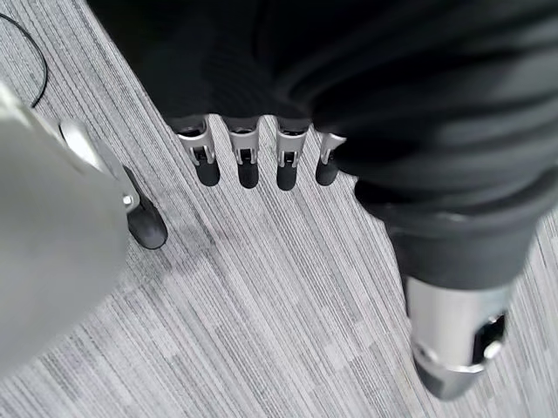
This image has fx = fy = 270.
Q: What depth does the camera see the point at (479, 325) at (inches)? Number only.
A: 2.8
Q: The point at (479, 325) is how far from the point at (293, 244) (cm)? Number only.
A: 58.1
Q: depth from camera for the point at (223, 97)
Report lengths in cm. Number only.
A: 9.0
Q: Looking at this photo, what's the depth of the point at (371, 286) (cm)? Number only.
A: 72.6
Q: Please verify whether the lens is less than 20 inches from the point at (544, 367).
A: no
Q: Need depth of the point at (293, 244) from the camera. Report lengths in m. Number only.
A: 0.650
